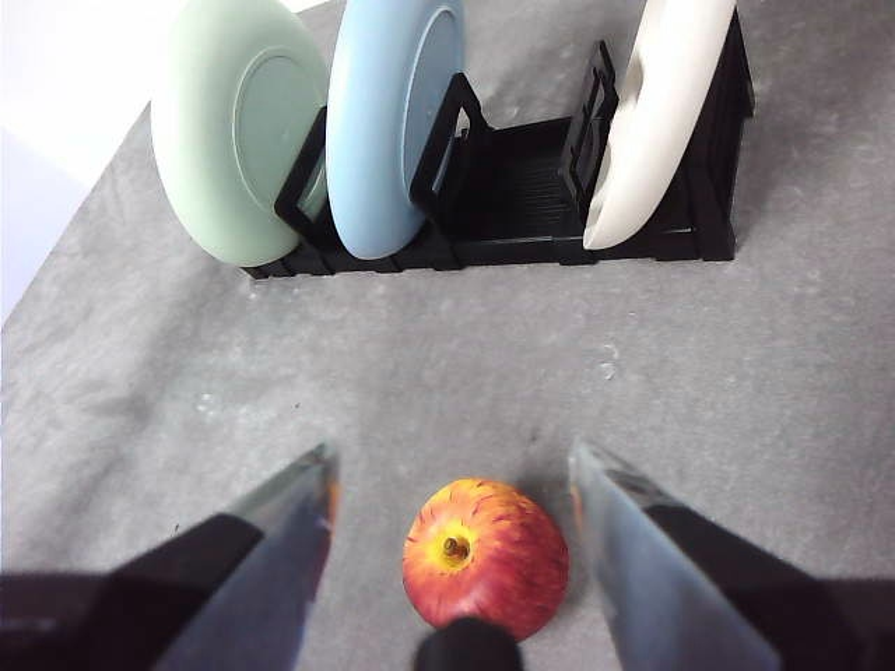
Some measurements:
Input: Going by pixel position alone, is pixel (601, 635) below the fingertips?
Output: yes
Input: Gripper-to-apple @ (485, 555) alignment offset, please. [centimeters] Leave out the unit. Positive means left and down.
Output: (-1.2, +10.8)
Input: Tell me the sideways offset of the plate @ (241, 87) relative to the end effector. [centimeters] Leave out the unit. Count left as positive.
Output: +13.9
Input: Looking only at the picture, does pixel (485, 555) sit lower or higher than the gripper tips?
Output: lower
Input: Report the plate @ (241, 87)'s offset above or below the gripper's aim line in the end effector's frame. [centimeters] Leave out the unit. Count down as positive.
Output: -7.3
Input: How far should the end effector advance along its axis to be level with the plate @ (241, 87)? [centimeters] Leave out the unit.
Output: 32.3
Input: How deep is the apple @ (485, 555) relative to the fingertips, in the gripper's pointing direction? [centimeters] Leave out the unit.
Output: 9.6
